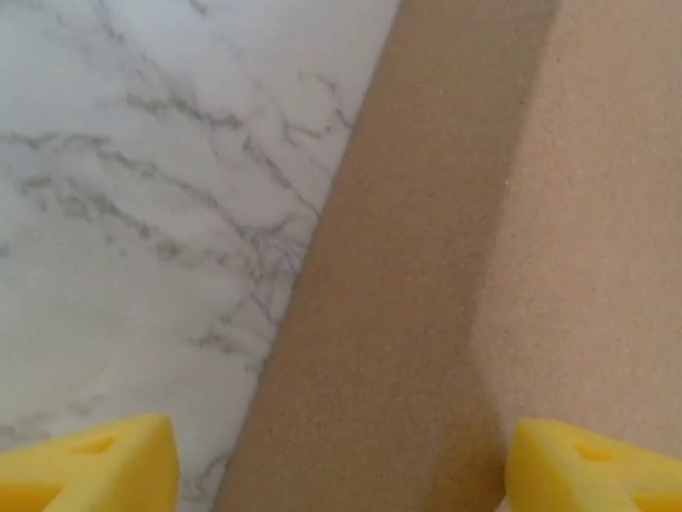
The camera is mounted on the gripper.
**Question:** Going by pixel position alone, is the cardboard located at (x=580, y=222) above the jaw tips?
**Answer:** Yes.

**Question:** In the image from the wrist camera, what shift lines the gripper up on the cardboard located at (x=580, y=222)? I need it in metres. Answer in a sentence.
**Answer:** Depth aside, aligning with the cardboard needs a move of 0.042 metres right and 0.025 metres up.

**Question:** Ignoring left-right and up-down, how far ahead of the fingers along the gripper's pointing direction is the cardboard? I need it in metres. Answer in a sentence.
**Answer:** In the gripper's forward direction, the gap from the tips to the cardboard measures 0.031 metres.

